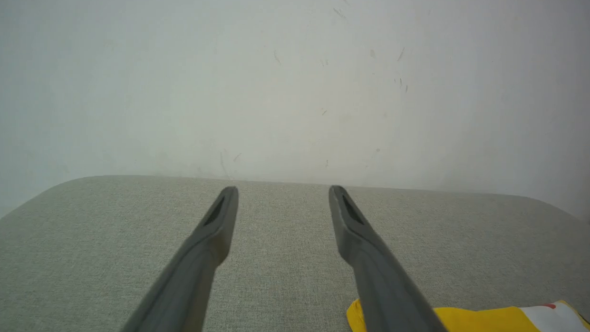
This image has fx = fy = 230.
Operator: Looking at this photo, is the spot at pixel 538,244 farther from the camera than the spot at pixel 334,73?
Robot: no
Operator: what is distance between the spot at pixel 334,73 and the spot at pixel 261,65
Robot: 16.0 centimetres
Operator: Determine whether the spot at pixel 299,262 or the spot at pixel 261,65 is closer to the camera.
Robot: the spot at pixel 299,262
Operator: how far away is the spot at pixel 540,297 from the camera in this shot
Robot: 25.1 centimetres
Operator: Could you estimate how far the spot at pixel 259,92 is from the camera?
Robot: 51.2 centimetres
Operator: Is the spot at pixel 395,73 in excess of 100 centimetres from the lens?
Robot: no
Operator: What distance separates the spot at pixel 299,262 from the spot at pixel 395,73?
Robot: 45.4 centimetres
